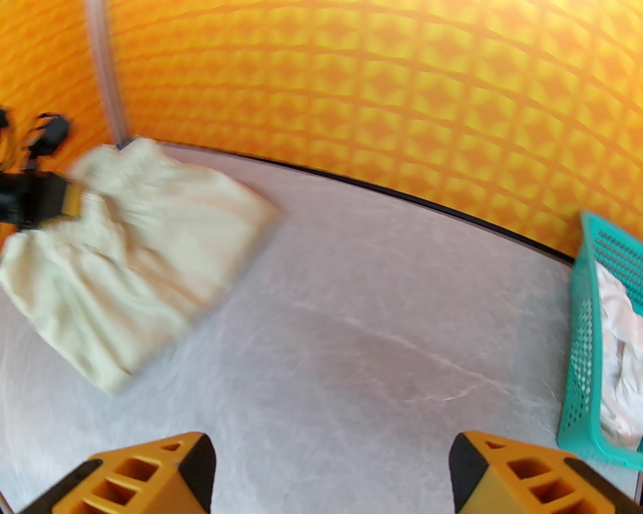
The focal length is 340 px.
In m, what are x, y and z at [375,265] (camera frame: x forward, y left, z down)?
(0.424, -0.068, -0.009)

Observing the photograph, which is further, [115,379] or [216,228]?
[216,228]

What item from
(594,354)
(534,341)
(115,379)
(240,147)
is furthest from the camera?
(240,147)

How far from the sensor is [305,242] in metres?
0.45

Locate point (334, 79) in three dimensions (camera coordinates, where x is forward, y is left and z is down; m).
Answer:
(0.417, -0.018, -0.274)

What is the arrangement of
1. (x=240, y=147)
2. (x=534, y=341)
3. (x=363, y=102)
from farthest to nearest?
(x=240, y=147)
(x=363, y=102)
(x=534, y=341)

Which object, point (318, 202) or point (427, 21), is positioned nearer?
point (427, 21)

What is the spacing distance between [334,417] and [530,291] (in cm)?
31.3

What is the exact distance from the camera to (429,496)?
0.797 feet

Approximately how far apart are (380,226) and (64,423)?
1.604 ft

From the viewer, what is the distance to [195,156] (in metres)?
0.58

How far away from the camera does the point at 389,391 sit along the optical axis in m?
0.32

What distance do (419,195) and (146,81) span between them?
1.873 ft

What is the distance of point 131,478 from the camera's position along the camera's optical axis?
62 mm

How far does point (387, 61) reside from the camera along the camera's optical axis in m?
0.37

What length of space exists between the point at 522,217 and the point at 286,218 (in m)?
0.36

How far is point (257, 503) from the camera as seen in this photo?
0.24 metres

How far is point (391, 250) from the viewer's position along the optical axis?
1.452 ft

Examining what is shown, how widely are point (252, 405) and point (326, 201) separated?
0.32 meters

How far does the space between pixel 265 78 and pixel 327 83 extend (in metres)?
0.10

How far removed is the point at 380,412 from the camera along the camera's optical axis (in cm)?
30.2

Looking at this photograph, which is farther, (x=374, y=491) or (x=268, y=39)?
(x=268, y=39)

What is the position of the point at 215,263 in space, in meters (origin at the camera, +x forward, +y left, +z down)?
(0.384, 0.125, -0.011)
